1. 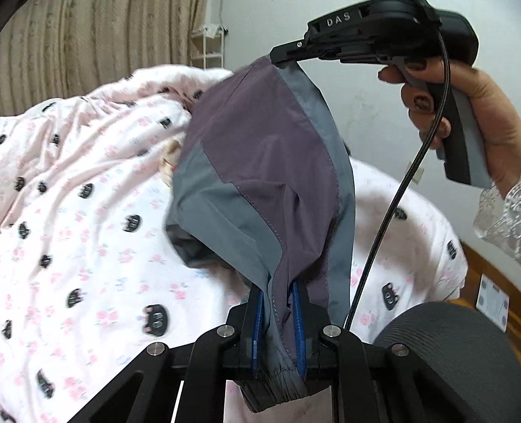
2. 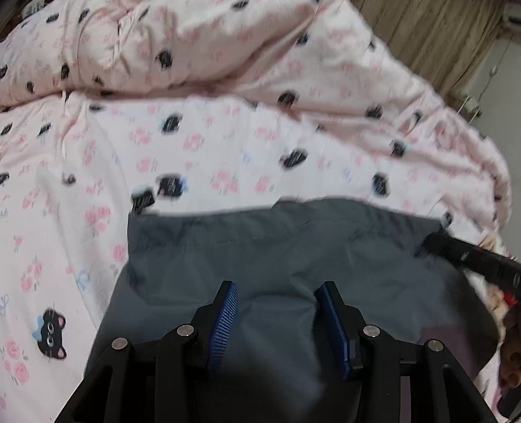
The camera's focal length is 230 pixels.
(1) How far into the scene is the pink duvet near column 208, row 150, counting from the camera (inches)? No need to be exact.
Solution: 10in.
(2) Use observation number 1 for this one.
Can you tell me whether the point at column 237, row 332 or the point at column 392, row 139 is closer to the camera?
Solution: Going with the point at column 237, row 332.
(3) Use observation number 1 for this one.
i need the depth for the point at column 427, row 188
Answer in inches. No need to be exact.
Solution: The point at column 427, row 188 sits about 39in away.
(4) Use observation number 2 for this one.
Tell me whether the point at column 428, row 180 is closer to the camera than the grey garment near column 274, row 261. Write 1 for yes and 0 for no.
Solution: 0
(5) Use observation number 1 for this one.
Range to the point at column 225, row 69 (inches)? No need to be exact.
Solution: Approximately 68in.
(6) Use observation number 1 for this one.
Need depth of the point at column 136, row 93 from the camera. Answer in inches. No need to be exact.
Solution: I'd say 17in.
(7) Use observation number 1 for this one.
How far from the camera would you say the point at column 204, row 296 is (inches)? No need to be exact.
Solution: 8in or so.
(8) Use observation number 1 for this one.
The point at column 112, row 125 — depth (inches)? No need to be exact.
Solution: Close to 15in.
